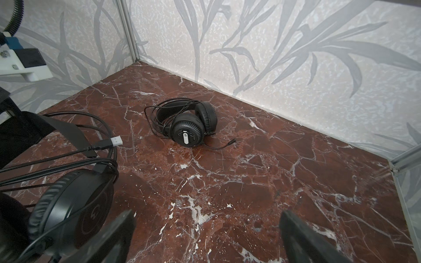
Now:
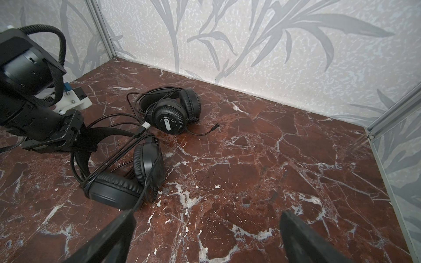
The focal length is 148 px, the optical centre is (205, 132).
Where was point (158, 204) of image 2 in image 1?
[171, 216]
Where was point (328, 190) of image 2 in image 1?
[344, 225]
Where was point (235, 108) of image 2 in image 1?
[251, 124]
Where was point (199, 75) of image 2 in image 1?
[217, 85]
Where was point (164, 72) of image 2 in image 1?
[184, 80]
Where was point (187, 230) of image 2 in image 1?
[196, 247]
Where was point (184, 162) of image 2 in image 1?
[198, 176]
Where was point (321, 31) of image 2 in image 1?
[350, 58]
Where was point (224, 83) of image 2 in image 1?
[242, 97]
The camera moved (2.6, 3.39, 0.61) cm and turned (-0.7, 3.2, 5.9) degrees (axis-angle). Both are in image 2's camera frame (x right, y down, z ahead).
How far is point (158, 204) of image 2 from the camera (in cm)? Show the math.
In image 1: (171, 216)
Lens distortion: small, but non-square pixels can throw off triangulation
Depth ~ 33.9 cm
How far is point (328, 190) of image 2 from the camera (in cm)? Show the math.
In image 1: (344, 225)
Lens distortion: small, but non-square pixels can throw off triangulation
Depth ~ 37.5 cm
